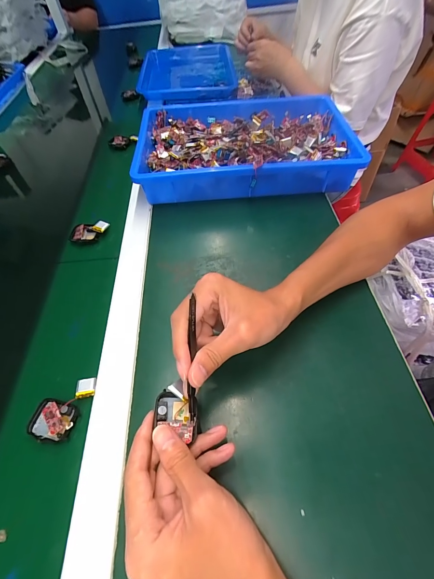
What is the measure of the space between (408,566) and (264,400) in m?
0.159

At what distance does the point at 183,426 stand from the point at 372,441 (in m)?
0.181

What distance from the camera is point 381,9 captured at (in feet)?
1.708

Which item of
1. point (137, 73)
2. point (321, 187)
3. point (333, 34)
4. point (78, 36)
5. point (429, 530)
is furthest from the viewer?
point (78, 36)

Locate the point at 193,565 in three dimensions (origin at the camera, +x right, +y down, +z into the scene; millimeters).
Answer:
(-14, 169, 171)

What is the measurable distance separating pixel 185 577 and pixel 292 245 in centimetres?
36.6

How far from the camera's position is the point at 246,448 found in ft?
0.880

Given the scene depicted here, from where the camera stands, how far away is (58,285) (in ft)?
1.411

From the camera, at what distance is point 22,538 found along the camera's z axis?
240 millimetres

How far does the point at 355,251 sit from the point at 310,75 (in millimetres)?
635

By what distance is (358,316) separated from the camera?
340mm

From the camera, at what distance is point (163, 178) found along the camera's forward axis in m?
0.427

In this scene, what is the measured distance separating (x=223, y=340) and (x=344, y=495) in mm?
168

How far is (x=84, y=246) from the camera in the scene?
0.438 metres

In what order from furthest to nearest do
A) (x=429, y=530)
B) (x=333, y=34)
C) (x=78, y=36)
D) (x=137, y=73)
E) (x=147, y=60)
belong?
1. (x=78, y=36)
2. (x=137, y=73)
3. (x=147, y=60)
4. (x=333, y=34)
5. (x=429, y=530)

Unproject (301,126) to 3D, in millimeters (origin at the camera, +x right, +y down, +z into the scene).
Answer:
(152, -293, 503)

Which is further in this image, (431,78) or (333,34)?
(431,78)

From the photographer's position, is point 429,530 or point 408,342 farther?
point 408,342

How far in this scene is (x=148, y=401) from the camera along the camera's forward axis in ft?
0.980

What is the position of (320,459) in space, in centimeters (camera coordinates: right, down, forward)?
(9.6, 15.6, 25.8)

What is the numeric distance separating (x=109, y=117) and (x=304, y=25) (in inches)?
55.00

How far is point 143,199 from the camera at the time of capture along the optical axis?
0.473 m
